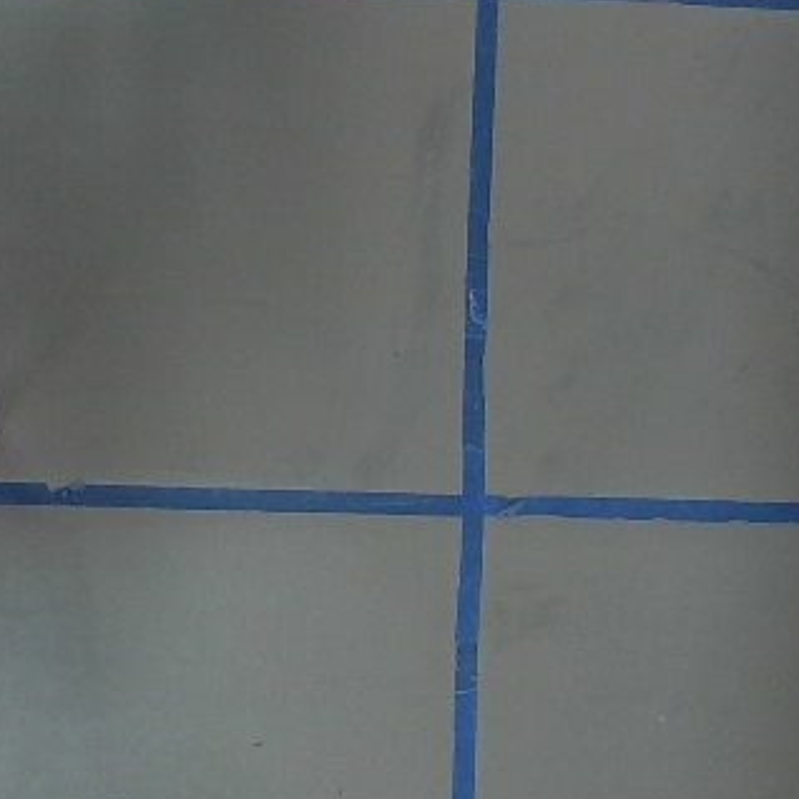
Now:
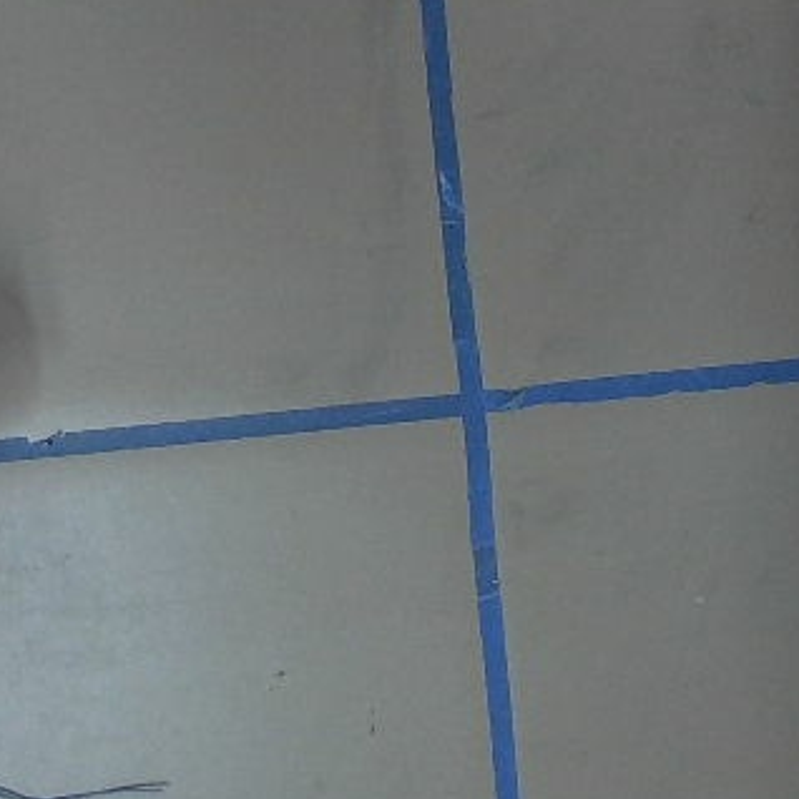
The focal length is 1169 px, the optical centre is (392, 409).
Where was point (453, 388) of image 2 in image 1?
[456, 489]
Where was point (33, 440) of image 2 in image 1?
[53, 488]
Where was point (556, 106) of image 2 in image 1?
[581, 246]
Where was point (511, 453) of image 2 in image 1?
[502, 557]
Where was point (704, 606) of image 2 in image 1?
[666, 726]
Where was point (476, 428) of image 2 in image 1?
[473, 529]
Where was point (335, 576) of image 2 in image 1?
[322, 654]
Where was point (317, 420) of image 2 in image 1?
[326, 503]
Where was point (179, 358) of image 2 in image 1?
[204, 427]
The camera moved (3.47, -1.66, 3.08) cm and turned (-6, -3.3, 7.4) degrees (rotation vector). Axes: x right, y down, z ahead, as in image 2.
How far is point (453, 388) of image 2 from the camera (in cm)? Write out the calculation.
In image 1: (456, 489)
Lens distortion: small
Without the rotation = (456, 489) rotated by (6, 3.3, -7.4) degrees = (525, 354)
Disparity in x = 525 - 453 = 72 px
Pixels from centre = 525 - 392 = 133 px
Depth = (focal length * move right - pixels from centre * move ahead) / disparity = (1169 * 3.47 - 133 * 3.08) / 72 = (4056.43 - 409.64) / 72 = 3646.79 / 72 = 50.6 cm
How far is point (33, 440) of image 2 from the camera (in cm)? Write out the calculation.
In image 1: (53, 488)
Lens distortion: small
Without the rotation = (53, 488) rotated by (6, 3.3, -7.4) degrees = (131, 403)
Disparity in x = 131 - 33 = 98 px
Pixels from centre = 131 - 392 = -261 px
Depth = (focal length * move right - pixels from centre * move ahead) / disparity = (1169 * 3.47 - (-261) * 3.08) / 98 = (4056.43 - (-803.88)) / 98 = 4860.31 / 98 = 49.6 cm
